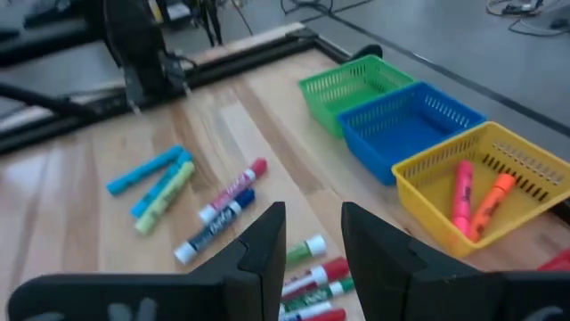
Which side of centre would the blue bin located at (x=394, y=126) appear on in a copy of this photo wrongly mirrored left-to-right twice, right or left? right
If a vertical crop line were drawn between the orange highlighter located at (x=503, y=184) and the pink marker located at (x=254, y=172), which side, left or right, should you keep to retain the orange highlighter located at (x=503, y=184)? right
